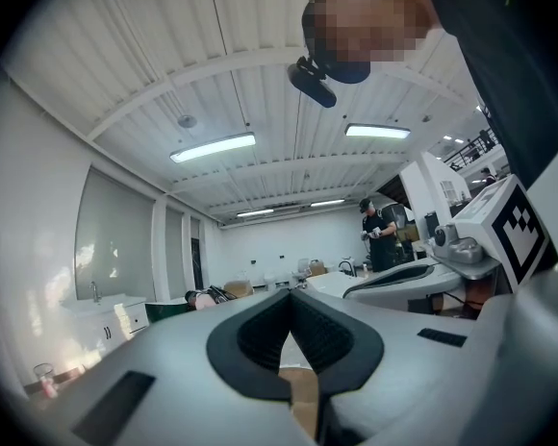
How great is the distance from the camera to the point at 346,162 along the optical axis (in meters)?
2.985

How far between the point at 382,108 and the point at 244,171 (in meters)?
2.825

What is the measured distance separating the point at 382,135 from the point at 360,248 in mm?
4580

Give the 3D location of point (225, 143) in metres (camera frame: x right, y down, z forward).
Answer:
(-0.728, -1.067, 1.767)

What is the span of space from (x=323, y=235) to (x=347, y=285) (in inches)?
137.35

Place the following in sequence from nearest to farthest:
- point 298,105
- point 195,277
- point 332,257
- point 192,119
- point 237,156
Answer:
point 192,119, point 298,105, point 237,156, point 195,277, point 332,257

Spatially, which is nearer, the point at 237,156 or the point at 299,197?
the point at 237,156

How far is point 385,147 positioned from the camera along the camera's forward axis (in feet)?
8.873

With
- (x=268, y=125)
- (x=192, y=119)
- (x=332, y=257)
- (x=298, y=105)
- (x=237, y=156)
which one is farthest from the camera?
(x=332, y=257)

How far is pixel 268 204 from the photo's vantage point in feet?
15.802

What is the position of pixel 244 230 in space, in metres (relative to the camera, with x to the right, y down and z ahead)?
(-1.316, 0.278, 5.532)

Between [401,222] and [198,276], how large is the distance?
277.33 inches

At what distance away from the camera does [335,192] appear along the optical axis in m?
4.717

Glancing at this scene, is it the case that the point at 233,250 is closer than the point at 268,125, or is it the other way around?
the point at 268,125

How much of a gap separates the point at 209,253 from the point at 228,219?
4.899 feet

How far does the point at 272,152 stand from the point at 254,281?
4601 mm

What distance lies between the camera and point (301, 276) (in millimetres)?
4855

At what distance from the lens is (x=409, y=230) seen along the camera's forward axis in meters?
3.305

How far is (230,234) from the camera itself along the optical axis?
5.528 metres

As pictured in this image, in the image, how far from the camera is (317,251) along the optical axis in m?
5.415

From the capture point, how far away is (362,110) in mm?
1736

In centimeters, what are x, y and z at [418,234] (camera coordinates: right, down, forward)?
(396.5, 32.5, 310.4)

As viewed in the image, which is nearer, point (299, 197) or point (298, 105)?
point (298, 105)
